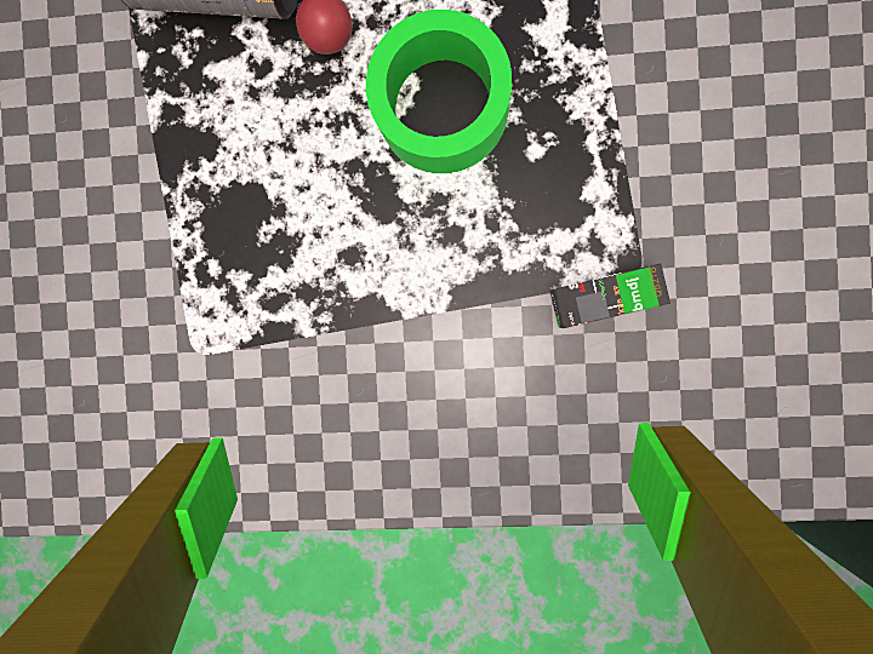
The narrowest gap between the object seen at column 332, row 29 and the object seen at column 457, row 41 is 1.3 inches.
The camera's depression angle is 85°.
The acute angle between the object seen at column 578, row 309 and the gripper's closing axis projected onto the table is 12°.
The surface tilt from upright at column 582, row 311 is 90°.
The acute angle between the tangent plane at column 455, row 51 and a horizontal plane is 90°.
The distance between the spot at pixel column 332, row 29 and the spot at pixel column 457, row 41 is 3.7 inches.
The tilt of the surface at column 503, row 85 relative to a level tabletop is 1°.
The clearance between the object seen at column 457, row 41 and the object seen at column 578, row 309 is 4.6 inches.
